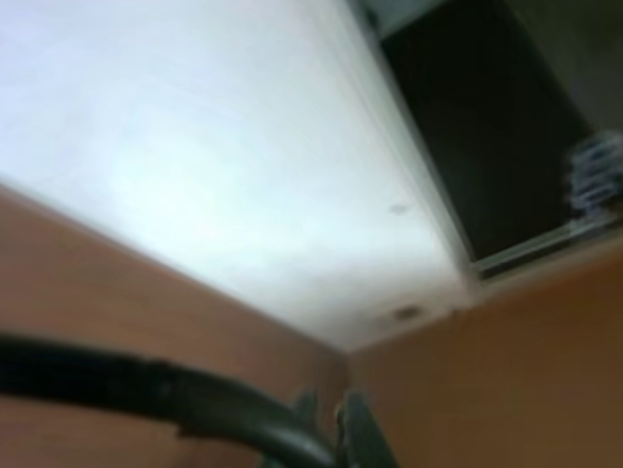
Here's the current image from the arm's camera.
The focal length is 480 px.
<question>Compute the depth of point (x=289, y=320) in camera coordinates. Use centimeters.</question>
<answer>98.3 centimeters</answer>
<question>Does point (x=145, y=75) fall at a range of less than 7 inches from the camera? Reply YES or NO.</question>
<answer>NO</answer>
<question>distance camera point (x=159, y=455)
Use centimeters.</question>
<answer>54.0 centimeters</answer>
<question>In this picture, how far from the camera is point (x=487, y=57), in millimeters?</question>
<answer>620 millimeters</answer>
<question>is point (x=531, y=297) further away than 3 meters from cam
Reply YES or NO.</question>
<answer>NO</answer>
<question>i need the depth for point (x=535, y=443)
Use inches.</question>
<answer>38.4 inches</answer>
